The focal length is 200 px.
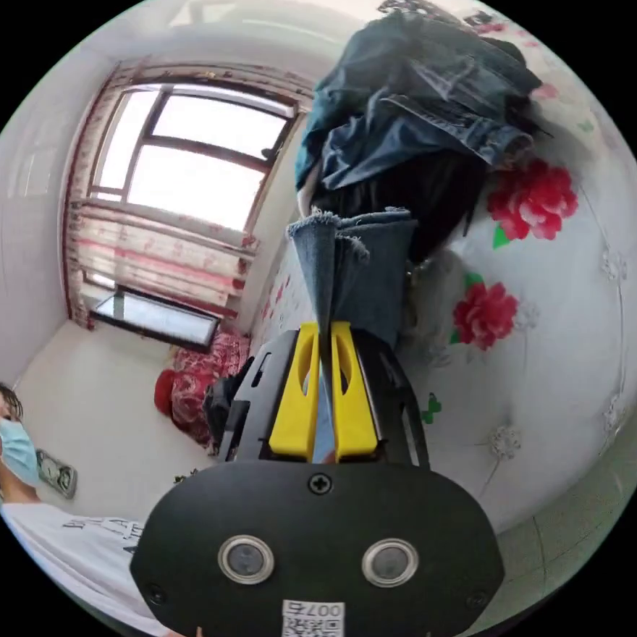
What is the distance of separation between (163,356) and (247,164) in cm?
248.7

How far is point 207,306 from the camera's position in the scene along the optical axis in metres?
2.092

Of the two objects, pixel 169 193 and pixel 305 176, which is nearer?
pixel 305 176

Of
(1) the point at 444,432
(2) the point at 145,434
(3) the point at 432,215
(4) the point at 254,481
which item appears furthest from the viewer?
(2) the point at 145,434

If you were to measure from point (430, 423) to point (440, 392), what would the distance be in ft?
0.136

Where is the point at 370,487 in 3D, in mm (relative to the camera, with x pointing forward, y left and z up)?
(41, -14, -44)

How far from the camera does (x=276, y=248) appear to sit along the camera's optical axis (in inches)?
78.37

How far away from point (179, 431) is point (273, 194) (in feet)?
8.291

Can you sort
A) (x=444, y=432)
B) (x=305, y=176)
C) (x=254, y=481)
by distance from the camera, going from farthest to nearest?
(x=305, y=176) → (x=444, y=432) → (x=254, y=481)

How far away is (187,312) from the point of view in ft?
7.538

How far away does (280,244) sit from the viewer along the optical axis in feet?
6.479

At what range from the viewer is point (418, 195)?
0.268m

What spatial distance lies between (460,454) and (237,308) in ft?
7.647

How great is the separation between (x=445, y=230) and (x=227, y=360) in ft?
6.892

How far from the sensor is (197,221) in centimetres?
161.2

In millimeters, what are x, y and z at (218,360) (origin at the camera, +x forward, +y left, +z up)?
(1898, 1019, -427)

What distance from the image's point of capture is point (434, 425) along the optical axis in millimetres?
211

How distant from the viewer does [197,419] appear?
4.933 ft

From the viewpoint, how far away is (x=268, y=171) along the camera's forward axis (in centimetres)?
176.3

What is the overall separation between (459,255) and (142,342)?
3201 mm

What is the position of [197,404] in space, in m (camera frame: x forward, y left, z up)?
(1.454, 1.037, -0.725)

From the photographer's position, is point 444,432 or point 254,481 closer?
point 254,481
